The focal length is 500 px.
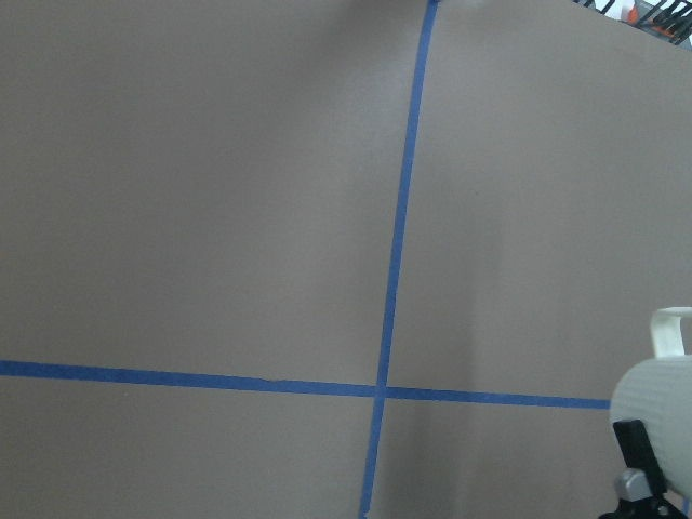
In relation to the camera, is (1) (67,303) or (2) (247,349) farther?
(2) (247,349)

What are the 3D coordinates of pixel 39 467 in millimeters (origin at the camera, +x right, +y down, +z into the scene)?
(-208, 139, 338)

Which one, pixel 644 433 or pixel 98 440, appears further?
pixel 98 440

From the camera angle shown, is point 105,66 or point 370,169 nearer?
point 105,66

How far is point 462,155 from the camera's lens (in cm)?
45.8

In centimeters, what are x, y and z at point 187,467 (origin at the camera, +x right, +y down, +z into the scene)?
(-11.7, 15.2, 37.1)

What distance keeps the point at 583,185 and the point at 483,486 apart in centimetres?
30.8

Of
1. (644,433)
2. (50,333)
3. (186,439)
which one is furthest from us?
(186,439)

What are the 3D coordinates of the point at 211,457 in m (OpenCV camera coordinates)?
(-0.101, 0.147, 0.377)

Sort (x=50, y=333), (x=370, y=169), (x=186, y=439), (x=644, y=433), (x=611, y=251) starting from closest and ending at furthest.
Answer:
(x=644, y=433) → (x=50, y=333) → (x=186, y=439) → (x=370, y=169) → (x=611, y=251)

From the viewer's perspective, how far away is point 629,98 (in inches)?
20.91

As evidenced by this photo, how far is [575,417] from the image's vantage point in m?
0.500

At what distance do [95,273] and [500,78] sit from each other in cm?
38.7

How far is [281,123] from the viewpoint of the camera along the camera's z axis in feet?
1.312

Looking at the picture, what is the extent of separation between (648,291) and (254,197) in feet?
1.406

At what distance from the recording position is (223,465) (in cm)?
38.0

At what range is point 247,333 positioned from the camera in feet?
1.272

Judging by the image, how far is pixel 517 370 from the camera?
476mm

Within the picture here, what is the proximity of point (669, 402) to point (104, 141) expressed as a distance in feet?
1.294

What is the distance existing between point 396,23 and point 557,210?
234mm

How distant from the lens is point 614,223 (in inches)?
20.54

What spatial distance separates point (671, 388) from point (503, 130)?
0.277 m

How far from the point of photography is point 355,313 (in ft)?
1.375
